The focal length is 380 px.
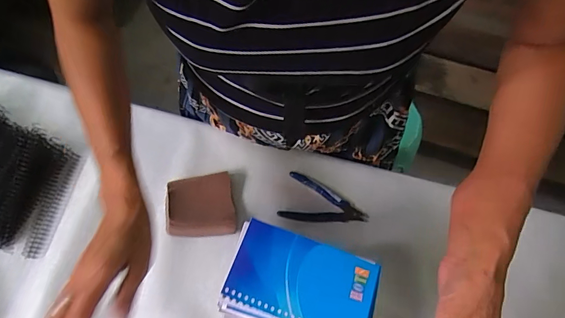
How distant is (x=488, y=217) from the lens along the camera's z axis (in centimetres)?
32.1

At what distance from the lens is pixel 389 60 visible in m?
0.304

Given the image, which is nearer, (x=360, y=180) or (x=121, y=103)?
(x=121, y=103)

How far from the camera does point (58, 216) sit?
0.500 meters

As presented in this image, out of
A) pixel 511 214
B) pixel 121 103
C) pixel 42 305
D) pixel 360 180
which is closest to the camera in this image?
pixel 511 214

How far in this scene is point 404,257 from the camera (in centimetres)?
50.8

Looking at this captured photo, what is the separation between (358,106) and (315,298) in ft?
0.766

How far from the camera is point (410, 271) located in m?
0.499

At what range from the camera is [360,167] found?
0.580 meters

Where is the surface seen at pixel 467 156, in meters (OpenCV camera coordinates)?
(0.641, -0.007, 1.392)

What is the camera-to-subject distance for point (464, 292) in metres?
0.292

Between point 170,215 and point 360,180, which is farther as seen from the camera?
point 360,180

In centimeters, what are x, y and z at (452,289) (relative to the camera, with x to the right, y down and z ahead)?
(13.1, 10.1, 30.1)

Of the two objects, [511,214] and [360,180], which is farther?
[360,180]

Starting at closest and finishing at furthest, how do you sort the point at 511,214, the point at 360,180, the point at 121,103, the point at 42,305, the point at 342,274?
the point at 511,214, the point at 342,274, the point at 121,103, the point at 42,305, the point at 360,180

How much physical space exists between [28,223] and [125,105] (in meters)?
0.240

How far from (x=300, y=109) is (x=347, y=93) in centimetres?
6.1

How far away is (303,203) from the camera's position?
0.537 m

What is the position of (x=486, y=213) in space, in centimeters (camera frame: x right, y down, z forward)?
(16.5, 4.5, 32.3)

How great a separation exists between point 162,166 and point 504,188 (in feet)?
1.371

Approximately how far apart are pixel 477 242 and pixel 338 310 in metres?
0.129

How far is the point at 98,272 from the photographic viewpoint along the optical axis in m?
0.297

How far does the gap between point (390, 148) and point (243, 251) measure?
0.344 metres
